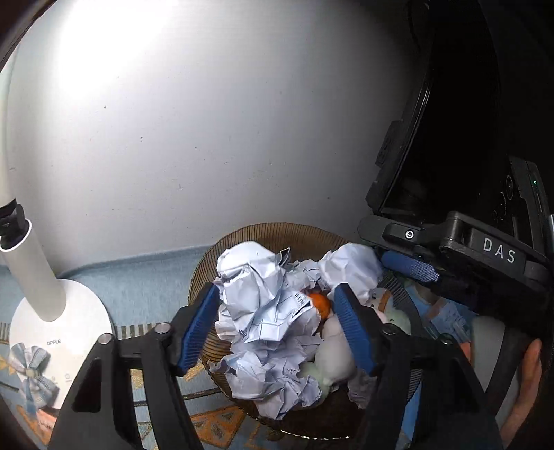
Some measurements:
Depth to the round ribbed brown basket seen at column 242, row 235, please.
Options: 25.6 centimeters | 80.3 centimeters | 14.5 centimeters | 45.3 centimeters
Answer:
25.6 centimeters
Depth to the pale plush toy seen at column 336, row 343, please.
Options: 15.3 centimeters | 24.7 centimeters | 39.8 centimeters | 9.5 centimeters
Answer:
15.3 centimeters
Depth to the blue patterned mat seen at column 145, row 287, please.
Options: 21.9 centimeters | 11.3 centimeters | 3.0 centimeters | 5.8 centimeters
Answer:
21.9 centimeters
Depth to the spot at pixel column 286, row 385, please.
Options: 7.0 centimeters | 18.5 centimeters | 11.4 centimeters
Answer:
11.4 centimeters
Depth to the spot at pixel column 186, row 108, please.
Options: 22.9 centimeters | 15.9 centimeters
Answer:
15.9 centimeters
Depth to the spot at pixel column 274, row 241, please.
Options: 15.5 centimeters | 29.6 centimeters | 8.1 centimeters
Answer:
29.6 centimeters
